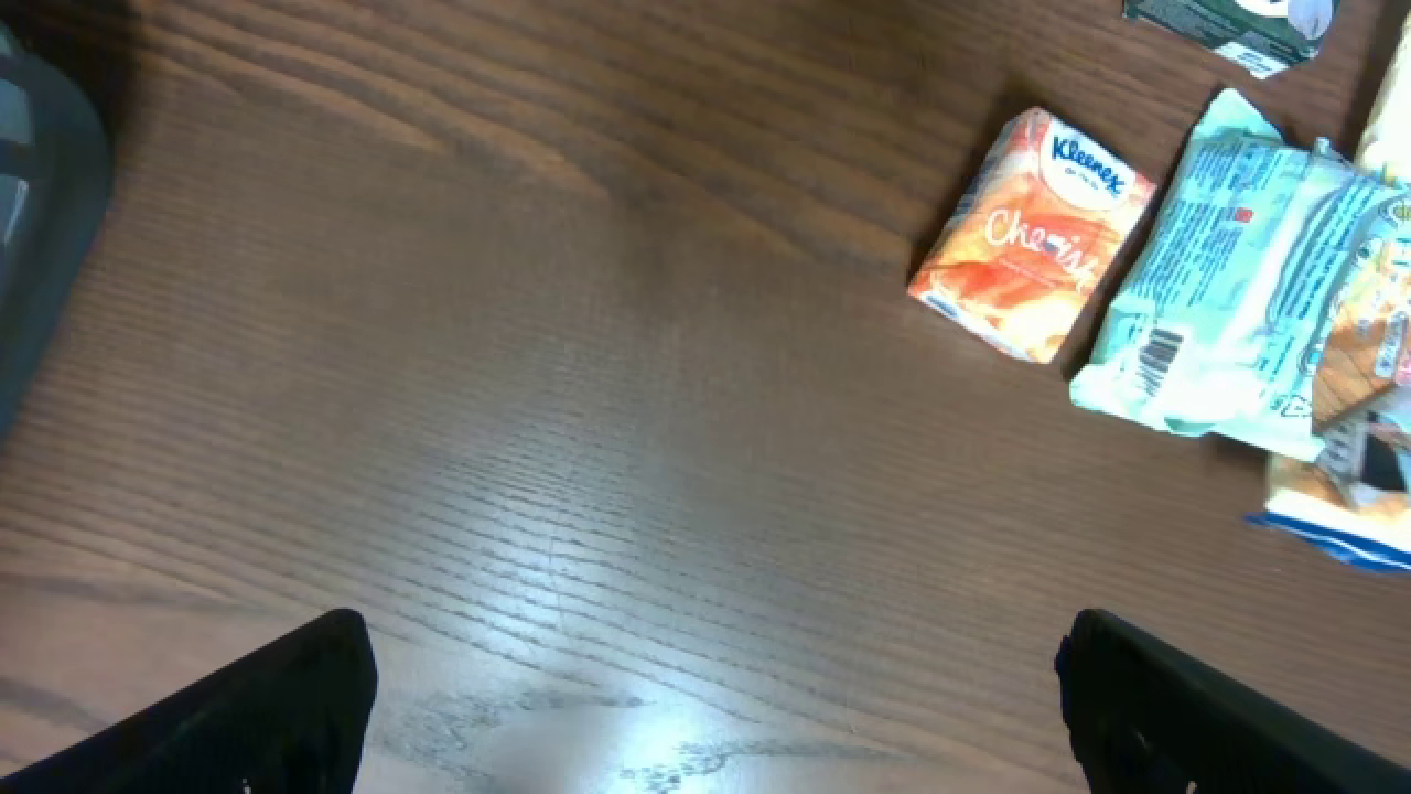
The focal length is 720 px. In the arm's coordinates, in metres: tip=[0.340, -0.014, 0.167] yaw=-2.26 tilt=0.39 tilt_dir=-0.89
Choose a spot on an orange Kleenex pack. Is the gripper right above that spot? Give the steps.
Orange Kleenex pack: pixel (1054, 201)
Spot straight below the gripper: (670, 455)
Gap right in the image ≈ 0.128 m
Gap up in the image ≈ 0.092 m
Image right, in the arm's axes = (cos(yaw), sin(yaw)) = (cos(-2.26), sin(-2.26)) = (-0.636, -0.772)
Image up, in the arm's axes = (-sin(yaw), cos(yaw)) = (0.772, -0.636)
Move = gap right · image right + gap up · image up = 0.128 · (-0.636, -0.772) + 0.092 · (0.772, -0.636) = (-0.010, -0.157) m
Target = tip + move = (0.340, -0.014) + (-0.010, -0.157) = (0.330, -0.171) m
Distance to move = √((-0.010)² + (-0.157)²) = 0.157 m
Lined up (within 0.02 m)? 0.157 ≥ 0.02, so no
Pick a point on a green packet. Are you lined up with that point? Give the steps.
Green packet: pixel (1218, 323)
Spot straight below the gripper: (670, 455)
Gap right in the image ≈ 0.183 m
Gap up in the image ≈ 0.051 m
Image right, in the arm's axes = (cos(yaw), sin(yaw)) = (cos(-2.26), sin(-2.26)) = (-0.636, -0.772)
Image up, in the arm's axes = (-sin(yaw), cos(yaw)) = (0.772, -0.636)
Move = gap right · image right + gap up · image up = 0.183 · (-0.636, -0.772) + 0.051 · (0.772, -0.636) = (-0.077, -0.174) m
Target = tip + move = (0.340, -0.014) + (-0.077, -0.174) = (0.263, -0.188) m
Distance to move = √((-0.077)² + (-0.174)²) = 0.190 m
Lined up (within 0.02 m)? 0.190 ≥ 0.02, so no
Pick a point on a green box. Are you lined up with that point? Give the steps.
Green box: pixel (1266, 34)
Spot straight below the gripper: (670, 455)
Gap right in the image ≈ 0.208 m
Gap up in the image ≈ 0.153 m
Image right, in the arm's axes = (cos(yaw), sin(yaw)) = (cos(-2.26), sin(-2.26)) = (-0.636, -0.772)
Image up, in the arm's axes = (-sin(yaw), cos(yaw)) = (0.772, -0.636)
Move = gap right · image right + gap up · image up = 0.208 · (-0.636, -0.772) + 0.153 · (0.772, -0.636) = (-0.014, -0.258) m
Target = tip + move = (0.340, -0.014) + (-0.014, -0.258) = (0.326, -0.272) m
Distance to move = √((-0.014)² + (-0.258)²) = 0.258 m
Lined up (within 0.02 m)? 0.258 ≥ 0.02, so no
